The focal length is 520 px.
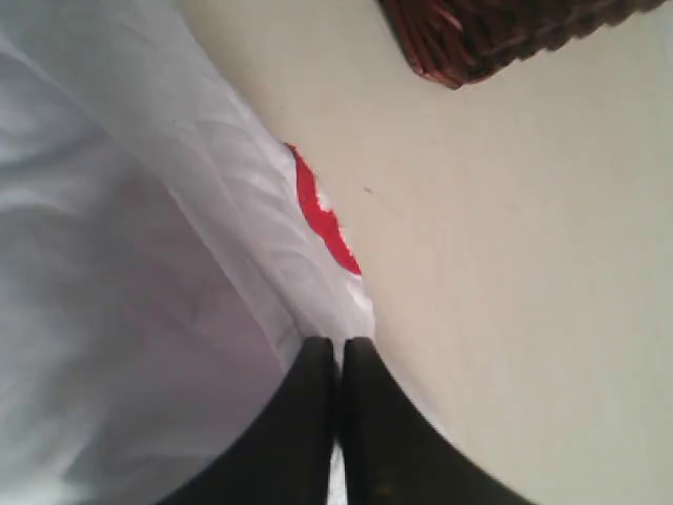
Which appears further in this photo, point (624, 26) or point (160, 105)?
point (624, 26)

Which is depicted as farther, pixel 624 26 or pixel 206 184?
pixel 624 26

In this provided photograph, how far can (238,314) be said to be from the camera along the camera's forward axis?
25.4 cm

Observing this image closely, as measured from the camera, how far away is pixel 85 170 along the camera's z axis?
22.7 centimetres

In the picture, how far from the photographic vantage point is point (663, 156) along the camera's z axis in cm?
43.3

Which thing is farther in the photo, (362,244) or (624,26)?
(624,26)

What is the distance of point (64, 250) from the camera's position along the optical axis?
0.221 meters

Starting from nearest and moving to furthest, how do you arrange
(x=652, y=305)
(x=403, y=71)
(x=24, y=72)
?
(x=24, y=72) < (x=403, y=71) < (x=652, y=305)

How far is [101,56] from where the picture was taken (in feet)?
0.734

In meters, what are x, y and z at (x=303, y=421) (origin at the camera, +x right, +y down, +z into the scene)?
(-0.005, 0.030, 0.081)

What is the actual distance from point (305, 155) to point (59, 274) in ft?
0.428

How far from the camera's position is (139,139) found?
23.4cm

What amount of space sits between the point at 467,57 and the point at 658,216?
261 mm

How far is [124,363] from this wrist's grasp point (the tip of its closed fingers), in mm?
144

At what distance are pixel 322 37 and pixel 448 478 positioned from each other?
260mm

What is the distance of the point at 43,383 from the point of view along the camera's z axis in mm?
211

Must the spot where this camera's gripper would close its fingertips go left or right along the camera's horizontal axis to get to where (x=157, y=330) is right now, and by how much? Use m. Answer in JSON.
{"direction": "left", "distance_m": 0.080}

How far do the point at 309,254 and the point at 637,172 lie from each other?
30.2 centimetres

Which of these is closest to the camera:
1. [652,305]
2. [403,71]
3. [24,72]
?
[24,72]

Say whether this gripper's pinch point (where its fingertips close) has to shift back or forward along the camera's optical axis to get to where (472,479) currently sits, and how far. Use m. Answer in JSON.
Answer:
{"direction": "back", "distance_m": 0.054}

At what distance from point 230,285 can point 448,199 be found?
150 millimetres

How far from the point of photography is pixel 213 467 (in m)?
0.069

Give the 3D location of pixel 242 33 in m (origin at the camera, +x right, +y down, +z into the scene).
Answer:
(-0.047, -0.101, 0.264)

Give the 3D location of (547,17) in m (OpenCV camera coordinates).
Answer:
(0.093, -0.095, 0.231)

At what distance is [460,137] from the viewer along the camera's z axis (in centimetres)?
33.2

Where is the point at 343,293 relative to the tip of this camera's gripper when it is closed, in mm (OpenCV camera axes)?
(5, 1, 157)

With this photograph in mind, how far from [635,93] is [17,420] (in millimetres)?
457
